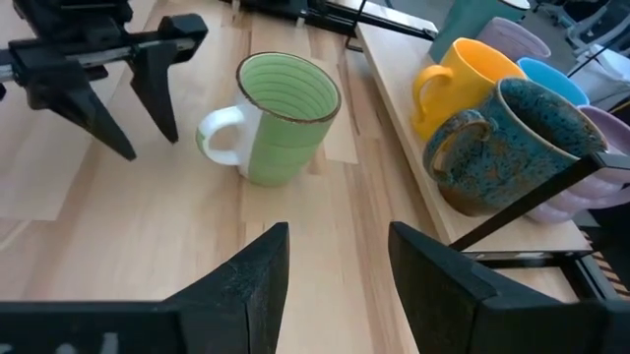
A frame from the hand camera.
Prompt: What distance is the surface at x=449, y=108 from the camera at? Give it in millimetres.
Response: Approximately 334 millimetres

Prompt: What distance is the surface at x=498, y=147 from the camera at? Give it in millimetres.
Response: Approximately 251 millimetres

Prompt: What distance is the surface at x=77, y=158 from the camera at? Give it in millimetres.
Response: Approximately 275 millimetres

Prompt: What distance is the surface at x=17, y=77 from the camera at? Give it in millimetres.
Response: Approximately 204 millimetres

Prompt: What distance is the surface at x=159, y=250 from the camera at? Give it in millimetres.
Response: Approximately 252 millimetres

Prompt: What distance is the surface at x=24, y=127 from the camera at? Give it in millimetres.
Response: Approximately 277 millimetres

